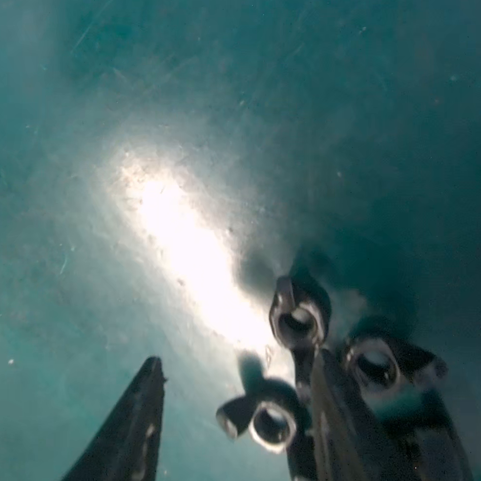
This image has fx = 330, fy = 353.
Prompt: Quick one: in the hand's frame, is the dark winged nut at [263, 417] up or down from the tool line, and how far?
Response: down 3.7 cm

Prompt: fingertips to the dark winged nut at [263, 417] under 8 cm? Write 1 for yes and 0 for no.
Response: 1

